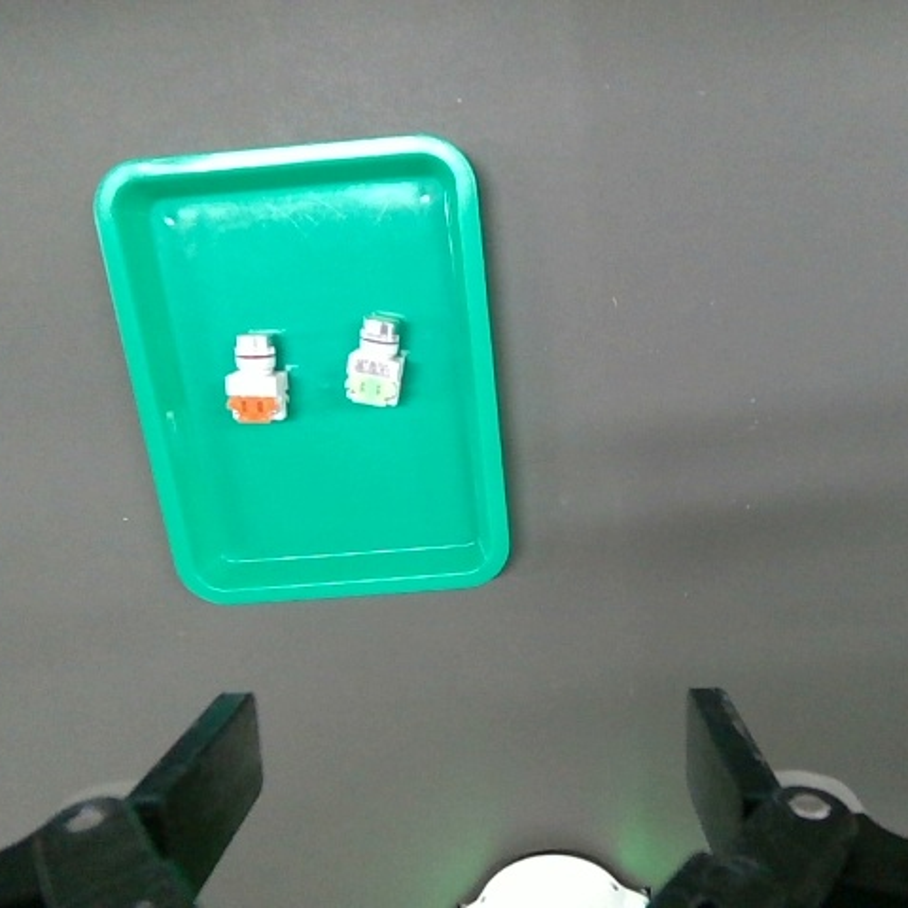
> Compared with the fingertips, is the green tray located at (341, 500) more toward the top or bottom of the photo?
top
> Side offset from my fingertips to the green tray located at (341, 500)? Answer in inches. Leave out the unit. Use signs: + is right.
-5.3
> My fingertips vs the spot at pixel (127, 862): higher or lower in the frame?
higher
